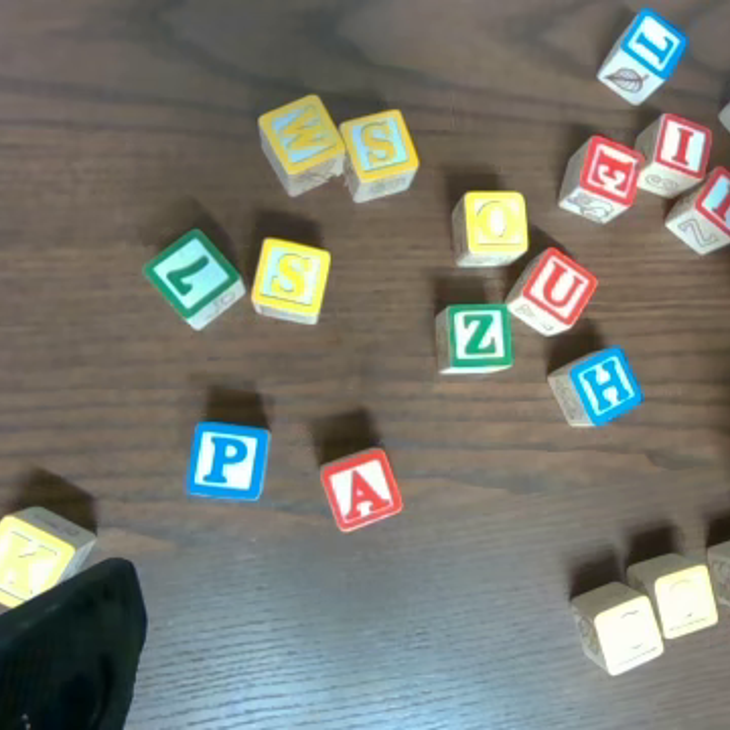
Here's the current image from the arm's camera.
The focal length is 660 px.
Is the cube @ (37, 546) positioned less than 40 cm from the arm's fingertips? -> Yes
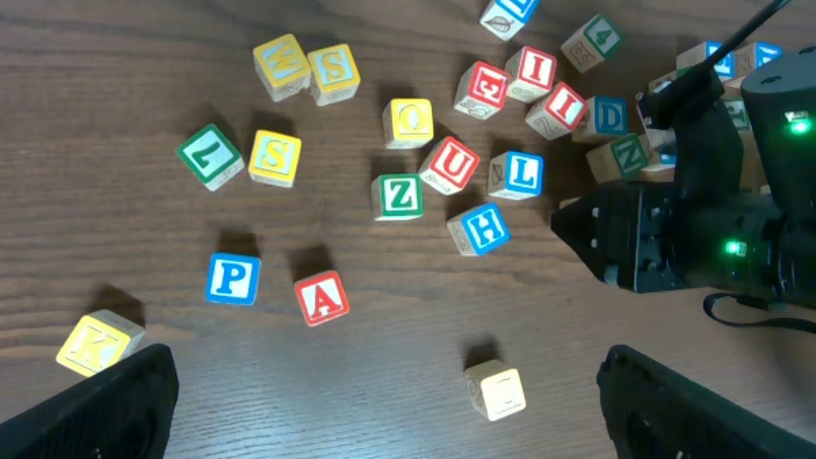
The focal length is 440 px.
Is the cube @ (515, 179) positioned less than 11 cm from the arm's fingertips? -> No
